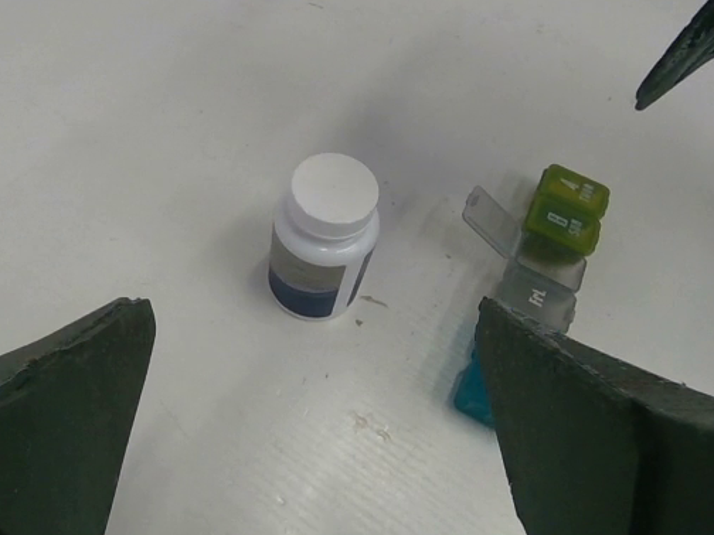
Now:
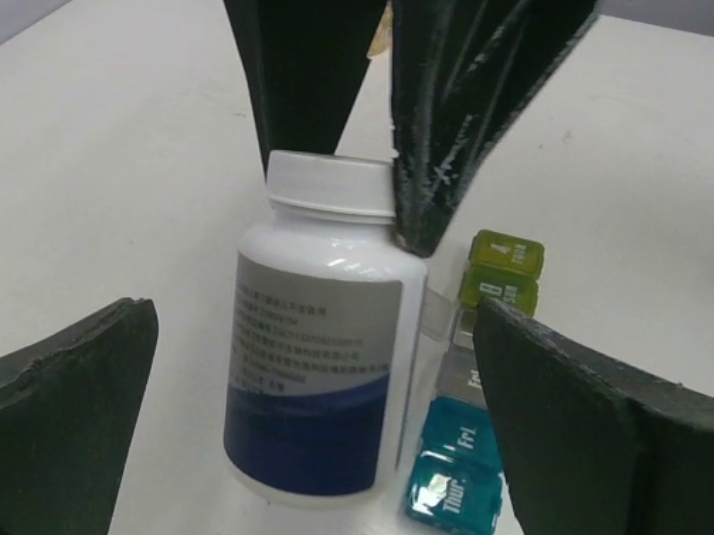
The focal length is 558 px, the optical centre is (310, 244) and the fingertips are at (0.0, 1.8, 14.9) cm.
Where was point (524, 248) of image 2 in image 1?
[592, 188]
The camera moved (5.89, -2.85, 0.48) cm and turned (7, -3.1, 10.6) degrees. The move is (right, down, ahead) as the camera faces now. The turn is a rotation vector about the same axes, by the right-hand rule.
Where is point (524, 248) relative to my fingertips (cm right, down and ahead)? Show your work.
Same point in image 1: (592, 188)
Lens distortion: small
Corrected for the turn = (592, 188) rotated by (-7, 3.1, -10.6) degrees = (618, 201)
Disparity in x = 618 - 524 = 94 px
Pixels from centre = 618 - 310 = 308 px
Depth = (focal length * move right - pixels from centre * move ahead) / disparity = (558 * 5.89 - 308 * 0.48) / 94 = (3286.62 - 147.84) / 94 = 3138.78 / 94 = 33.4 cm
Right of the camera = (x - centre x) * depth / focal length = (524 - 310) * 33.4 / 558 = 12.8 cm
Down from the camera = (y - centre y) * depth / focal length = (248 - 244) * 33.4 / 558 = 0.2 cm
From the fingertips = (right, down, depth) - fingertips = (12.8, 0.2, 33.4) - (0.0, 1.8, 14.9) = (12.8, -1.6, 18.5) cm
Between the fingers? no
